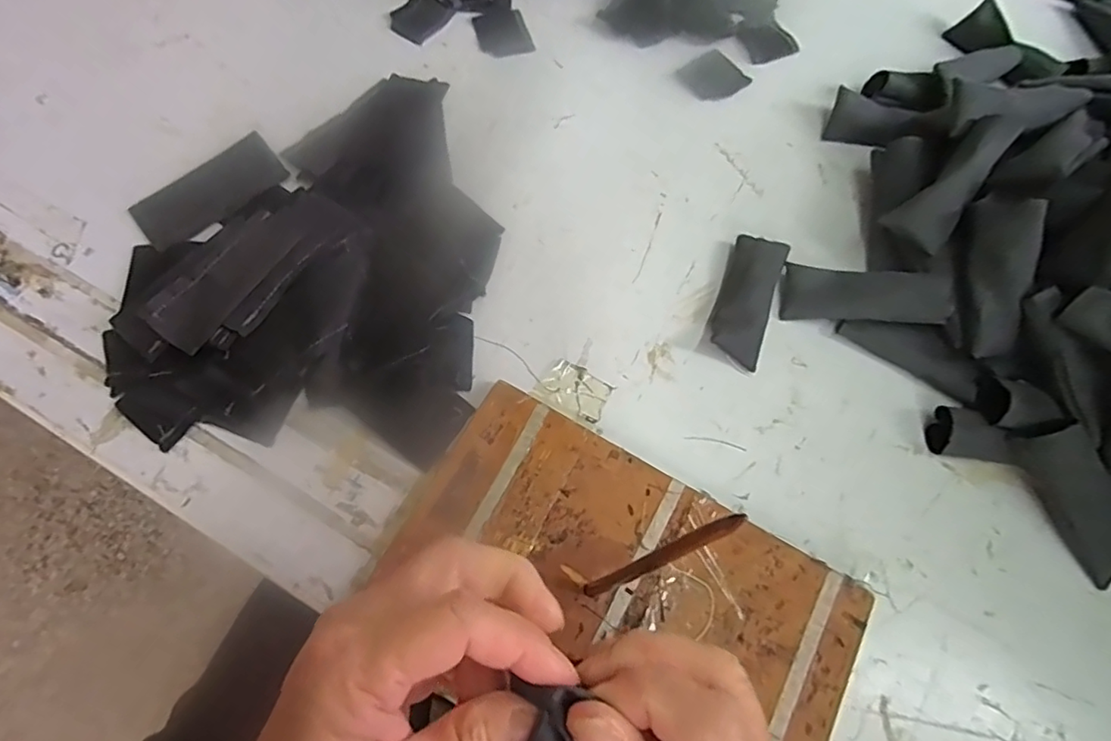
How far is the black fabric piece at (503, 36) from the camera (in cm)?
54.2
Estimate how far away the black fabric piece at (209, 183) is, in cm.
45.5
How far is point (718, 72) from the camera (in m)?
0.515
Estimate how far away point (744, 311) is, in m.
0.423
